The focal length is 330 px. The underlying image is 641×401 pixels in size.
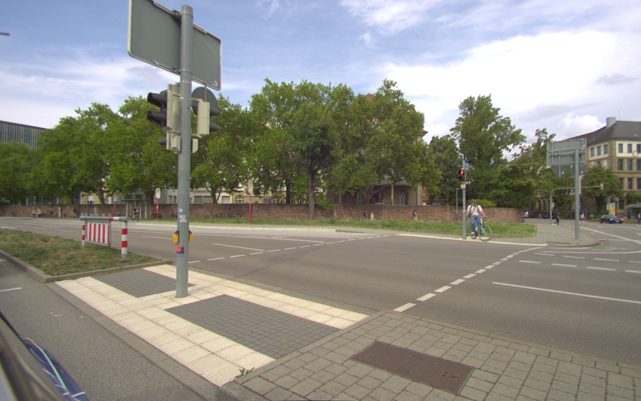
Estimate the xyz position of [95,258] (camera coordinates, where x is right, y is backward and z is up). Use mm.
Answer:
(-5933, -9002, -1561)

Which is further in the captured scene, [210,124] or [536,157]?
[536,157]

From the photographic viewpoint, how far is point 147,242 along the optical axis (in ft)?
44.8

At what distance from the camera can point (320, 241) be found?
13932 mm

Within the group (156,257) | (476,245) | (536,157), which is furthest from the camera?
(536,157)

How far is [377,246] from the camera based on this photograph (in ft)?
39.1

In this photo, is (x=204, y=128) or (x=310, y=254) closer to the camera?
(x=204, y=128)

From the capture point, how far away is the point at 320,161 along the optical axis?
27763mm

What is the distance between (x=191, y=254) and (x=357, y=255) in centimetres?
510

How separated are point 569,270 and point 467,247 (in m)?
4.52

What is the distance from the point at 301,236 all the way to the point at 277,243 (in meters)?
4.08

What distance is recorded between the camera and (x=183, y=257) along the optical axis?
9.67 meters

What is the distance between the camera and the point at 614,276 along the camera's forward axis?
21.9ft

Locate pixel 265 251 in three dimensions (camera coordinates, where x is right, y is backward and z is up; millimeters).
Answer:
(-1643, -10941, -1651)

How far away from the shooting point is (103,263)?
8.14 m

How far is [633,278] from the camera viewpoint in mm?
6436

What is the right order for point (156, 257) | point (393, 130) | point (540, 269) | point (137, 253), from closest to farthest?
point (540, 269)
point (156, 257)
point (137, 253)
point (393, 130)

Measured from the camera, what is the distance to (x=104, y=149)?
49.3 metres

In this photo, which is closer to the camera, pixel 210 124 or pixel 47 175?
pixel 210 124

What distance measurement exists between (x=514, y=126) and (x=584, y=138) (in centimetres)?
4407

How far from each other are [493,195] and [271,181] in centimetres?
3581

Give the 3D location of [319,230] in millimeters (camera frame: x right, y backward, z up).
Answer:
(254, -19258, -1730)

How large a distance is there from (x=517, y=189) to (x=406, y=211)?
2123 cm
